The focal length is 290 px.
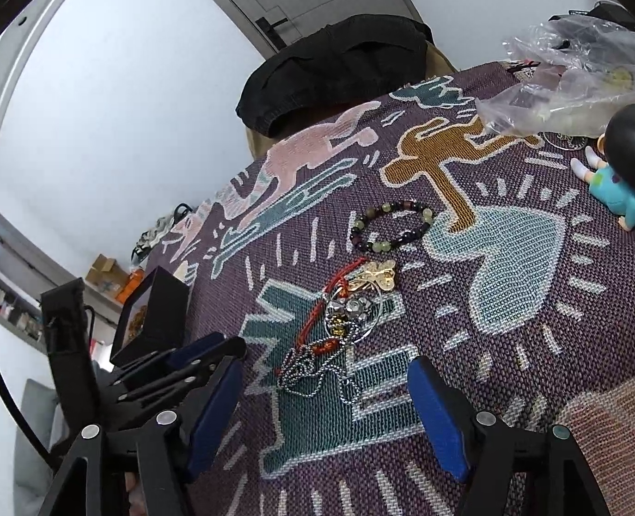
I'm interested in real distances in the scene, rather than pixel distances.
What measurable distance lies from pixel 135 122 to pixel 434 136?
1853 mm

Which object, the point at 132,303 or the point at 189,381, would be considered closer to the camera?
the point at 189,381

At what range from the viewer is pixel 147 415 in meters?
0.120

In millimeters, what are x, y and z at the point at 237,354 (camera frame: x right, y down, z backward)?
(-66, 78, -218)

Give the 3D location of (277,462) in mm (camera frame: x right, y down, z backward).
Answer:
(-28, 139, -158)

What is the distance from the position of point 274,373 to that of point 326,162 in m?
0.285

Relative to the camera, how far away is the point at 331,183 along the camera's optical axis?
13.28 inches

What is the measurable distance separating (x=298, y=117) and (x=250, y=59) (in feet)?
3.625

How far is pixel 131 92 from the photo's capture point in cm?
124.9

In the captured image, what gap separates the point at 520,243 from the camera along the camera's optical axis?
0.529 ft

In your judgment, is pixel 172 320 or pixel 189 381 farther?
pixel 172 320

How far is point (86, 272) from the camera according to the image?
2155 millimetres

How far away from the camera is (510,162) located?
206mm

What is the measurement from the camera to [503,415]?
107mm

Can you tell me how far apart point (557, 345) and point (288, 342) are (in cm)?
19.4

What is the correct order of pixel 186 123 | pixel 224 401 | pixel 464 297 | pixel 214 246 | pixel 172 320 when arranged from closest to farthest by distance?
pixel 224 401, pixel 464 297, pixel 172 320, pixel 214 246, pixel 186 123

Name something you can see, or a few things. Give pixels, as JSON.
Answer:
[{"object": "clear plastic bag", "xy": [586, 85]}]

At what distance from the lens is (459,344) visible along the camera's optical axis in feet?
0.488
